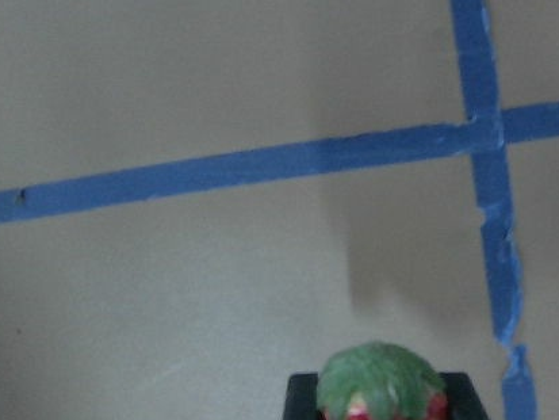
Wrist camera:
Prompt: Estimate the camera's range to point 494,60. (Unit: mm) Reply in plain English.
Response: Depth: 164 millimeters.

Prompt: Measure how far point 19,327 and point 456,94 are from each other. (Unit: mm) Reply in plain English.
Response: Around 150 millimeters.

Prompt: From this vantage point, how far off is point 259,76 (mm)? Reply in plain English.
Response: About 175 millimeters.

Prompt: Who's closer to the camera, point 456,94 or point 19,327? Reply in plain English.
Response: It looks like point 456,94 is nearer.

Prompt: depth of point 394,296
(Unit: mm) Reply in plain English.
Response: It's about 181 millimeters away.

